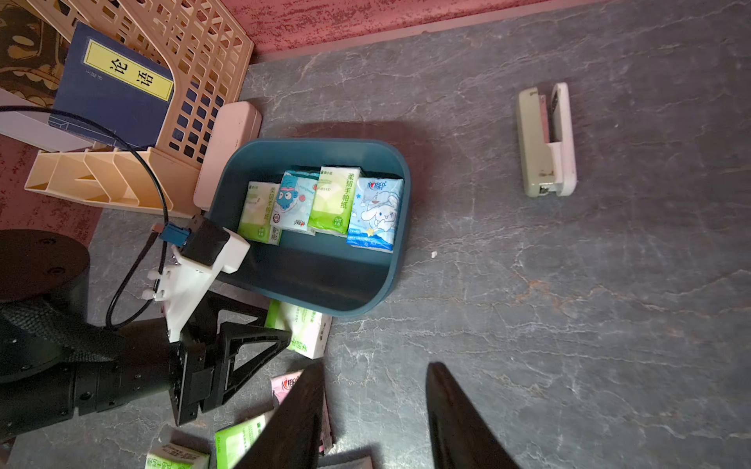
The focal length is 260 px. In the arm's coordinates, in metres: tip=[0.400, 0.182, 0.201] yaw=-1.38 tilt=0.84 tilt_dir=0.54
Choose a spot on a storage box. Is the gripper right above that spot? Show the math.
Storage box: pixel (317, 280)
Where the gripper would land: (439, 342)
Error right in the picture: about -0.138 m
Error up in the picture: about 0.062 m
Picture right, in the arm's axes = (cos(yaw), sin(yaw)) = (cos(-1.38), sin(-1.38)) = (0.190, -0.982)
Picture up, in the arm's axes = (-sin(yaw), cos(yaw)) = (0.982, 0.190)
Move = error right * picture right + error up * picture up = -0.138 * (0.190, -0.982) + 0.062 * (0.982, 0.190) = (0.035, 0.147) m
New position = tip + move = (0.400, 0.182) + (0.035, 0.147) = (0.435, 0.329) m
Length of the move = sqrt(0.035^2 + 0.147^2) = 0.151 m
Lined up (within 0.02 m)? 0.151 >= 0.02, so no
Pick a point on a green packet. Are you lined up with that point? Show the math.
Green packet: pixel (302, 331)
Where the gripper would land: (439, 342)
Error right in the picture: about -0.140 m
Error up in the picture: about 0.009 m
Picture right, in the arm's axes = (cos(yaw), sin(yaw)) = (cos(-1.38), sin(-1.38)) = (0.190, -0.982)
Picture up, in the arm's axes = (-sin(yaw), cos(yaw)) = (0.982, 0.190)
Move = error right * picture right + error up * picture up = -0.140 * (0.190, -0.982) + 0.009 * (0.982, 0.190) = (-0.018, 0.139) m
New position = tip + move = (0.400, 0.182) + (-0.018, 0.139) = (0.382, 0.321) m
Length of the move = sqrt((-0.018)^2 + 0.139^2) = 0.140 m
Lined up (within 0.02 m)? 0.140 >= 0.02, so no
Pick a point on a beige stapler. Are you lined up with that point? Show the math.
Beige stapler: pixel (546, 139)
Where the gripper would land: (439, 342)
Error right in the picture: about 0.114 m
Error up in the picture: about 0.170 m
Picture right, in the arm's axes = (cos(yaw), sin(yaw)) = (cos(-1.38), sin(-1.38)) = (0.190, -0.982)
Picture up, in the arm's axes = (-sin(yaw), cos(yaw)) = (0.982, 0.190)
Move = error right * picture right + error up * picture up = 0.114 * (0.190, -0.982) + 0.170 * (0.982, 0.190) = (0.189, -0.080) m
New position = tip + move = (0.400, 0.182) + (0.189, -0.080) = (0.589, 0.102) m
Length of the move = sqrt(0.189^2 + (-0.080)^2) = 0.205 m
Lined up (within 0.02 m)? 0.205 >= 0.02, so no
